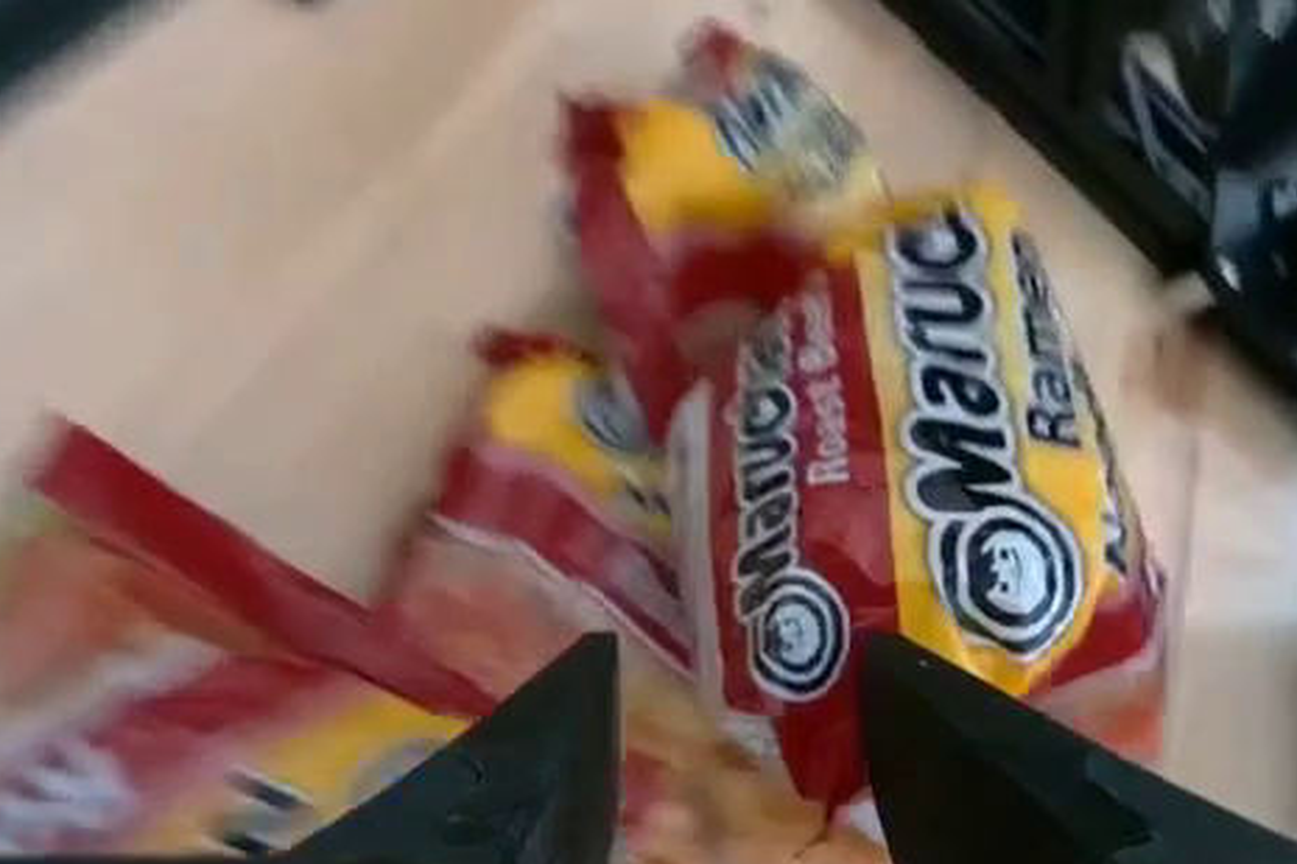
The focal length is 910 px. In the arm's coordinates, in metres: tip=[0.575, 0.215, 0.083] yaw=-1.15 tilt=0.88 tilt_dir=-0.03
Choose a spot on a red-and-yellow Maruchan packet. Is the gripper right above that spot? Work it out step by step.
Red-and-yellow Maruchan packet: at (146, 700)
Going straight down, the gripper lands at: (507, 756)
Offset right in the image ≈ -0.065 m
Offset up in the image ≈ -0.005 m, after correcting for the viewing angle (in raw pixels, the point is above the landing spot)
Image right, in the arm's axes = (cos(yaw), sin(yaw)) = (cos(-1.15), sin(-1.15)) = (0.408, -0.913)
Image up, in the arm's axes = (-sin(yaw), cos(yaw)) = (0.913, 0.408)
Move = offset right × image right + offset up × image up = -0.065 × (0.408, -0.913) + (-0.005) × (0.913, 0.408) = (-0.031, 0.057) m
New position = tip + move = (0.575, 0.215) + (-0.031, 0.057) = (0.544, 0.272) m
Length of the move = √((-0.031)² + 0.057²) = 0.065 m
Lined up (within 0.02 m)? 0.065 ≥ 0.02, so no
